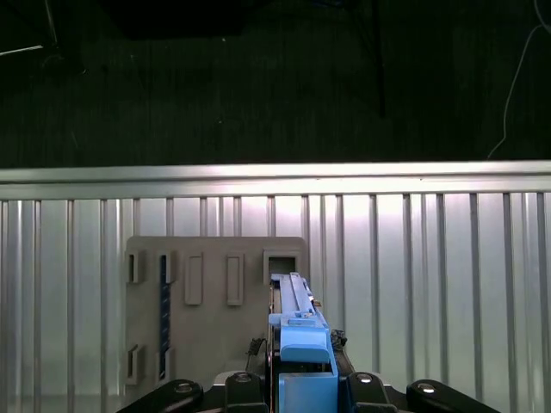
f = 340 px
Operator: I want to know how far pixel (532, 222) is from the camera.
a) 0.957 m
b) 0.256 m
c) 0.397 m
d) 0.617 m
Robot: c)
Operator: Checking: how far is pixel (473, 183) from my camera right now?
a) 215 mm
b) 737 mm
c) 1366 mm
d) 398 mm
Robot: d)
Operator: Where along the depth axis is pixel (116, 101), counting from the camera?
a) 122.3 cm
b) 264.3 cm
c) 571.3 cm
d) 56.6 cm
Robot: a)
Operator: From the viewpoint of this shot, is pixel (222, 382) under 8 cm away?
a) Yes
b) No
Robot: b)
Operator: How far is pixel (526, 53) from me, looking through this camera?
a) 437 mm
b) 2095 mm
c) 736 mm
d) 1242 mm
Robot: d)
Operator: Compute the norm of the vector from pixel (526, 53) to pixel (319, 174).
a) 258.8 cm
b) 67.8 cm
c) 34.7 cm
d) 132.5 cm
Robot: d)
